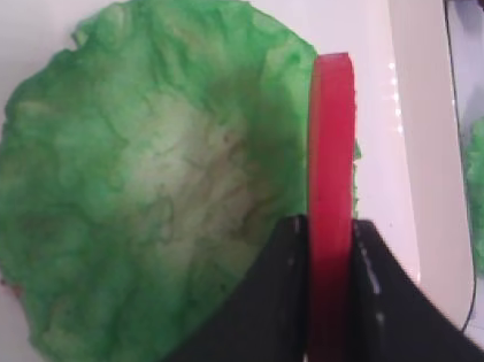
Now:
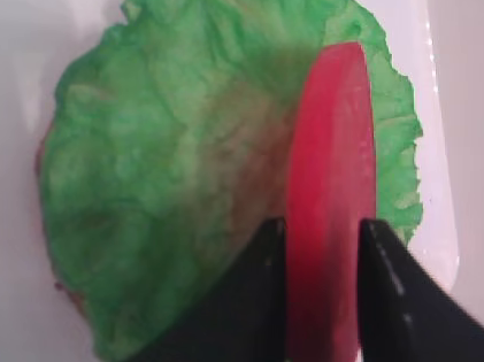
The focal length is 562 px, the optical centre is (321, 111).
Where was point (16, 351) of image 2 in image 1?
out of view
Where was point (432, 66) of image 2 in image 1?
[386, 94]
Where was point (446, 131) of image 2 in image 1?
[399, 156]
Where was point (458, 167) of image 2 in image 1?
[411, 190]
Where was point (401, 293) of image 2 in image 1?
on the gripper
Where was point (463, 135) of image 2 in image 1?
[416, 159]
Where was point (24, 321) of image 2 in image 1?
out of view
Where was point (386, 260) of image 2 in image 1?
on the gripper
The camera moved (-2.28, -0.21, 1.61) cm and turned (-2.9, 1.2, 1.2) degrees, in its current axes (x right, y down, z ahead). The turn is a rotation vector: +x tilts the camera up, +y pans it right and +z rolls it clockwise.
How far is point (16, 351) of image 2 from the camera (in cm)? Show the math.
Match in image 1: out of view, so can't triangulate
Estimated depth ≈ 13.1 cm
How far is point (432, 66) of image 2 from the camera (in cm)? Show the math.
Match in image 1: (386, 94)
Lens distortion: small
Corrected for the turn = (386, 94) rotated by (2.9, -1.2, -1.2) degrees = (374, 64)
Shift in x = 374 - 432 = -58 px
Pixels from centre = 374 - 321 = 53 px
Depth = (focal length × move right - pixels from centre × move ahead) / shift = (562 × (-2.28) - 53 × 1.61) / (-58) = (-1281.36 - 85.33) / (-58) = -1366.69 / (-58) = 23.6 cm
